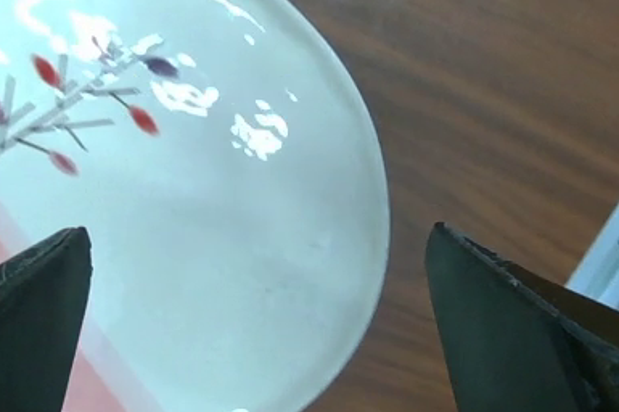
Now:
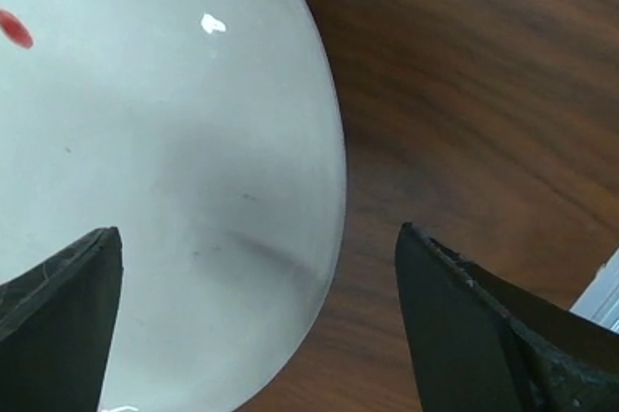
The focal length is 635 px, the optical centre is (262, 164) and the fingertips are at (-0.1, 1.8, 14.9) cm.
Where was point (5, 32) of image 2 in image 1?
[137, 124]
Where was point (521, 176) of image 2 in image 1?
[491, 235]
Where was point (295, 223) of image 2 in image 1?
[347, 263]
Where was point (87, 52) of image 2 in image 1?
[201, 140]
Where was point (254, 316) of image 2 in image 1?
[307, 344]
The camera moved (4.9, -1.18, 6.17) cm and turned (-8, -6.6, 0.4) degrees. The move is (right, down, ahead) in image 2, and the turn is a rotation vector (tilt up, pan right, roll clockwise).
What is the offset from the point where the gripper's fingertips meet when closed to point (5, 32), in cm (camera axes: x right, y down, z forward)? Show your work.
In image 1: (137, 124)
Lens distortion: small
With the camera's turn undone = (137, 124) rotated by (8, 6.6, -0.4) degrees = (210, 36)
Shift in x = 210 - 5 = 205 px
Pixels from centre = 210 - 262 = -52 px
Depth = (focal length · move right - pixels from centre · move ahead) / shift = (635 · 4.9 - (-52) · 6.17) / 205 = (3111.5 - (-320.84)) / 205 = 3432.34 / 205 = 16.7 cm
Right of the camera = (x - centre x) · depth / focal length = (5 - 262) · 16.7 / 635 = -6.8 cm
Down from the camera = (y - centre y) · depth / focal length = (32 - 164) · 16.7 / 635 = -3.5 cm
Offset = (right, down, depth) - fingertips = (-6.8, -3.5, 16.7) - (-0.1, 1.8, 14.9) = (-6.7, -5.3, 1.8) cm
Would the fingertips close on that exact spot? no
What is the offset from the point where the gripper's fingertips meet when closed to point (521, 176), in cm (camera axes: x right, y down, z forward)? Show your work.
In image 1: (491, 235)
Lens distortion: small
With the camera's turn undone = (491, 235) rotated by (8, 6.6, -0.4) degrees = (576, 145)
Shift in x = 576 - 521 = 55 px
Pixels from centre = 576 - 262 = 314 px
Depth = (focal length · move right - pixels from centre · move ahead) / shift = (635 · 4.9 - 314 · 6.17) / 55 = (3111.5 - 1937.38) / 55 = 1174.12 / 55 = 21.3 cm
Right of the camera = (x - centre x) · depth / focal length = (521 - 262) · 21.3 / 635 = 8.7 cm
Down from the camera = (y - centre y) · depth / focal length = (176 - 164) · 21.3 / 635 = 0.4 cm
Offset = (right, down, depth) - fingertips = (8.7, 0.4, 21.3) - (-0.1, 1.8, 14.9) = (8.8, -1.4, 6.4) cm
Would the fingertips close on that exact spot? no
